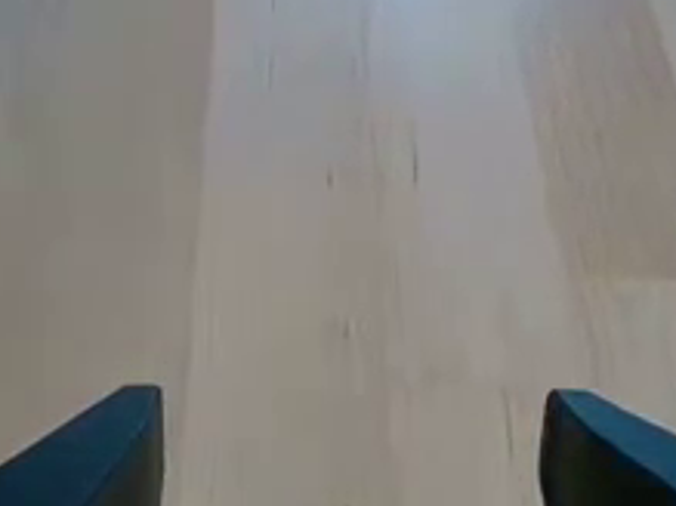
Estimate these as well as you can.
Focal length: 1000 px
the surface at (254, 328) depth value = 9.5 in
sensor-to-surface at (402, 439) distance = 9.0 in
the surface at (10, 344) or the surface at (532, 75) in front = the surface at (10, 344)
the surface at (214, 23) depth estimate = 11.9 in
